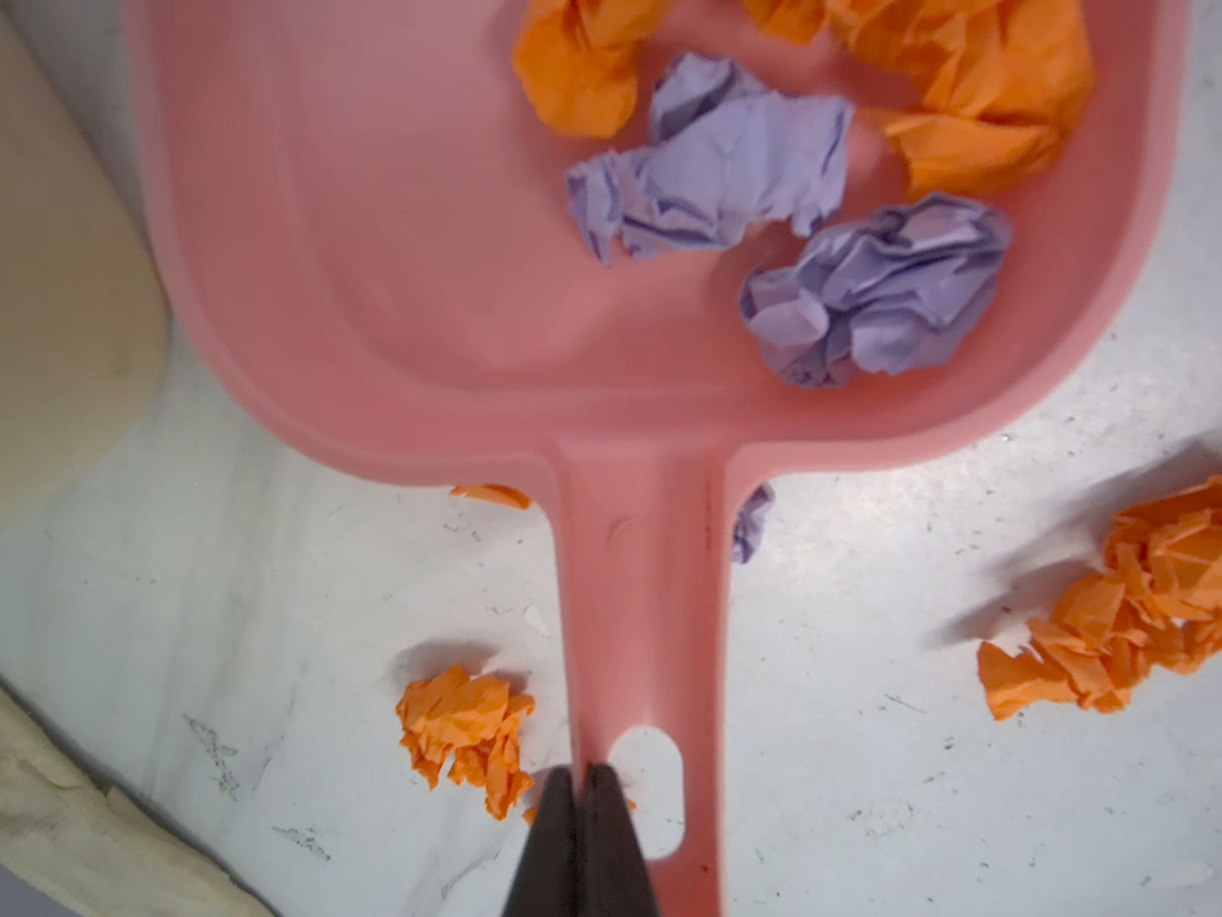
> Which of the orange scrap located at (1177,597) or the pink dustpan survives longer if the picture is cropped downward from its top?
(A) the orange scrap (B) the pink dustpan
(A)
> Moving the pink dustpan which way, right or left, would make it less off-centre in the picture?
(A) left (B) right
(B)
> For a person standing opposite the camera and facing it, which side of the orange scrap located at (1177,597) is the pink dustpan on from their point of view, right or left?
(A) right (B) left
(A)
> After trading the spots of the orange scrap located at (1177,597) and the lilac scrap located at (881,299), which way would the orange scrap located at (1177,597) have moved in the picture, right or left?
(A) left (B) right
(A)
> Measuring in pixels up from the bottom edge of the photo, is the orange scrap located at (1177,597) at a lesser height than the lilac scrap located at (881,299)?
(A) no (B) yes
(B)
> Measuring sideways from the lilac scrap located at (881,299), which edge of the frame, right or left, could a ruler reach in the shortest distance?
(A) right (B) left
(A)
